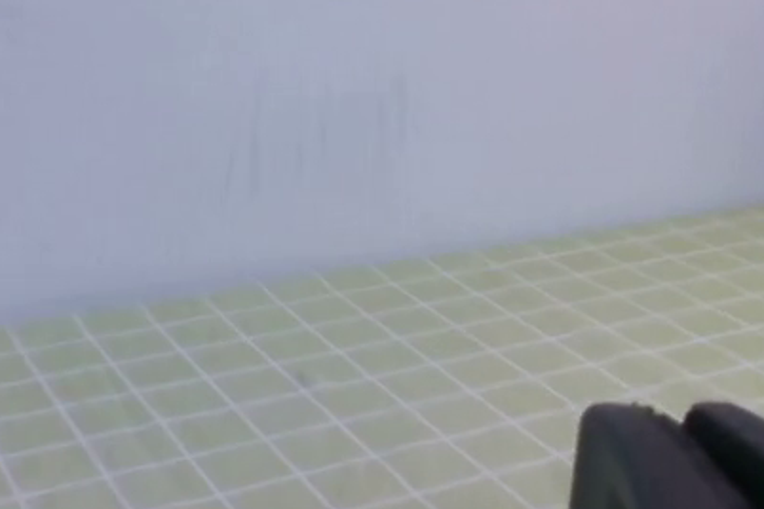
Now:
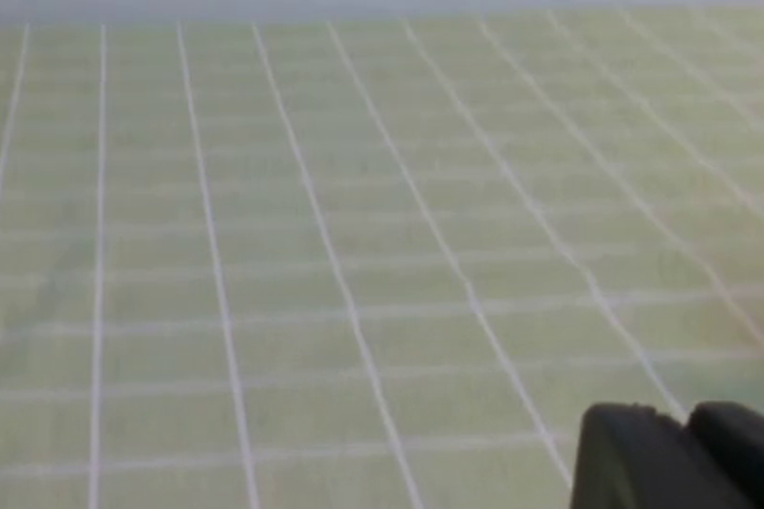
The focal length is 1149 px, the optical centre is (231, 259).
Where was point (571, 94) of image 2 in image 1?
[98, 420]
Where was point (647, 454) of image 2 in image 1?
on the gripper
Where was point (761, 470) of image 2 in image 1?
on the gripper
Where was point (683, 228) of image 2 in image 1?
out of view
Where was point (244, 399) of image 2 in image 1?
out of view
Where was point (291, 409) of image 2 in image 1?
out of view
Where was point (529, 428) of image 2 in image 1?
out of view
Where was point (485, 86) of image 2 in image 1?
[17, 422]
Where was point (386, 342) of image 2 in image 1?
out of view
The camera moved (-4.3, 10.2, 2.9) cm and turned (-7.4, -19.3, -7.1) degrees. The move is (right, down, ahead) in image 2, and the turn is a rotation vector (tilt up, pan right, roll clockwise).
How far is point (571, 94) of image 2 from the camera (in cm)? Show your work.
Same point in image 1: (98, 420)
Lens distortion: small
Corrected for the turn = (98, 420) rotated by (7.4, 19.3, 7.1) degrees = (479, 277)
Shift in y = 277 - 94 = 183 px
Pixels from centre = 277 - 259 = 18 px
Depth = (focal length * move down - pixels from centre * move ahead) / shift = (1149 * 10.2 - 18 * 2.9) / 183 = (11719.8 - 52.2) / 183 = 11667.6 / 183 = 63.8 cm
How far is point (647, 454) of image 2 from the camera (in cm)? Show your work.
Same point in image 1: it moves with the camera, so can't triangulate
Depth by eye ≈ 9.9 cm
